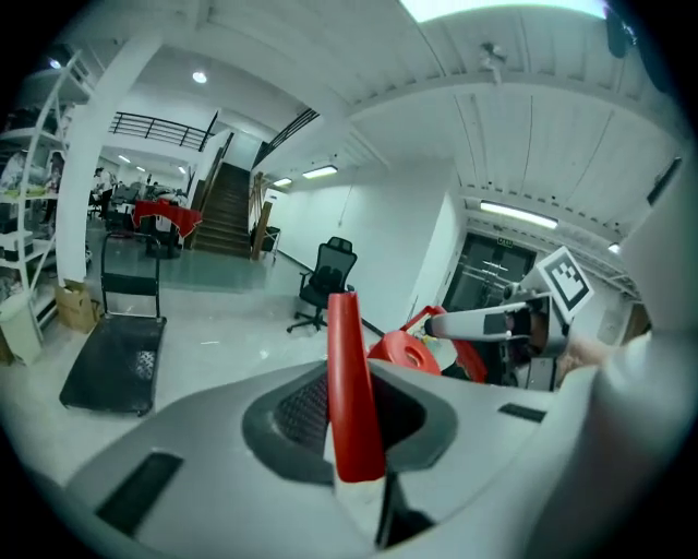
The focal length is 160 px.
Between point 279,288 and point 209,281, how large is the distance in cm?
92.6

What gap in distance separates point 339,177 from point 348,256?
250.7 cm

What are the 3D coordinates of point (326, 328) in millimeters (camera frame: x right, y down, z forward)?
(-265, 654, 2183)

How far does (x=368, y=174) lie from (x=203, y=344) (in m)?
3.62

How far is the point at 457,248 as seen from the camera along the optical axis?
365.4cm

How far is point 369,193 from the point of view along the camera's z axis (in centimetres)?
285.7

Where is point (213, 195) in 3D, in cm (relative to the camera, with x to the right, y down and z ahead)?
(-360.7, -229.5, 345.3)

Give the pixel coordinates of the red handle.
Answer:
[351, 383]

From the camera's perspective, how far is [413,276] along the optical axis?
2.20 m

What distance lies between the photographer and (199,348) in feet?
3.43

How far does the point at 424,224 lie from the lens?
2.13 meters

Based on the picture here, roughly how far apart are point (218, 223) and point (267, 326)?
311.2cm

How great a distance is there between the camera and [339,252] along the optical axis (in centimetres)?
211.6

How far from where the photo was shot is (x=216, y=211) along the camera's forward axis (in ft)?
10.78

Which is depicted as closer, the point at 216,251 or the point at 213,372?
the point at 213,372

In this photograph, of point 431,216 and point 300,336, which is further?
point 431,216

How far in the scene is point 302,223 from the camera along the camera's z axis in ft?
14.43

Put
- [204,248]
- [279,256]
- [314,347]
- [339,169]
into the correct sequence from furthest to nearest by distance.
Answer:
1. [279,256]
2. [339,169]
3. [204,248]
4. [314,347]
